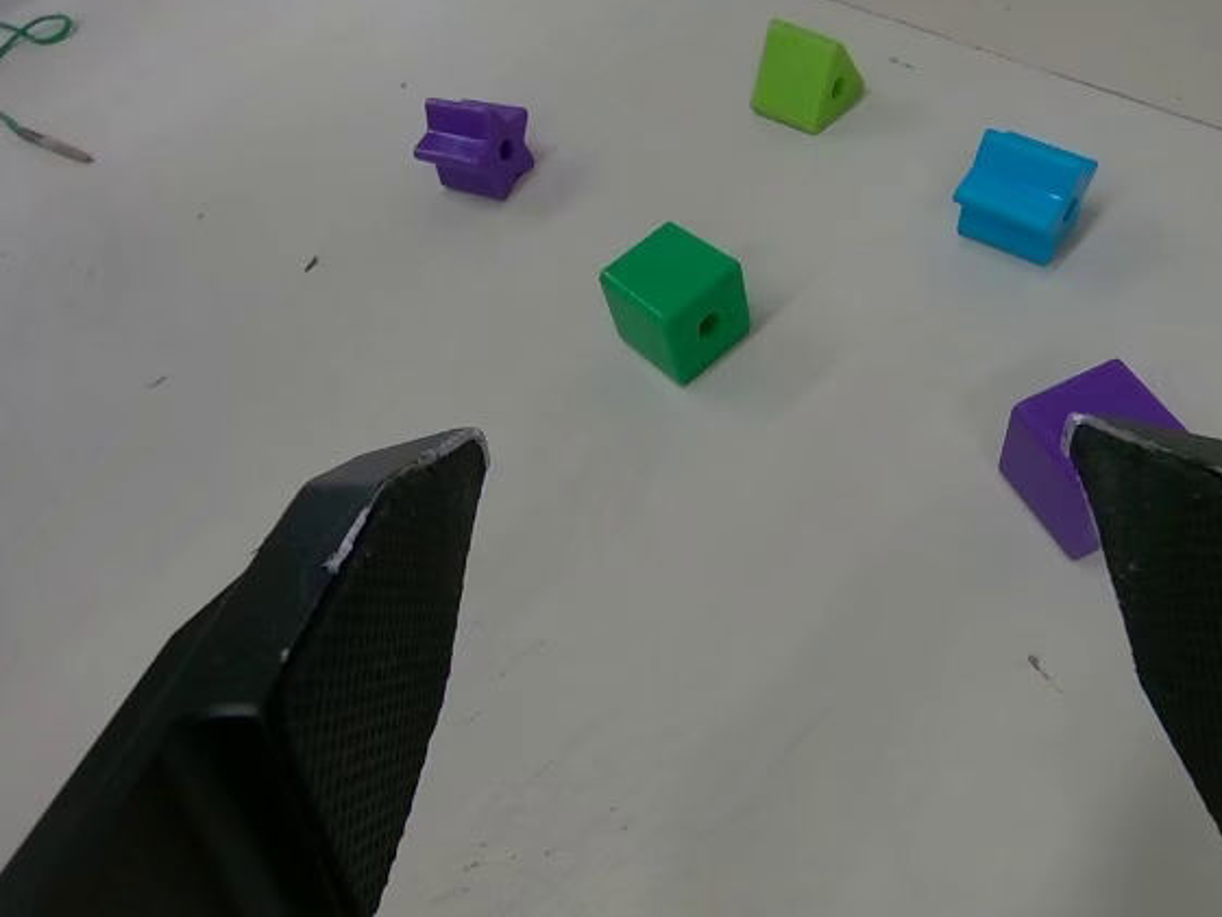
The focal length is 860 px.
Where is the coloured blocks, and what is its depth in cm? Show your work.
Position in the image: (674, 301)
Endpoints: (635, 245), (724, 355)
Apparent size = √((724 − 635)² + (355 − 245)²) = 141 px
Real size ≈ 3.9 cm
Depth = focal length × real size ÷ apparent size = 860 × 3.9 ÷ 141 = 23.8 cm
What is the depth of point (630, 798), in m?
0.174
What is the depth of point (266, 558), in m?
0.066
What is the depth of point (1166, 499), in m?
0.082
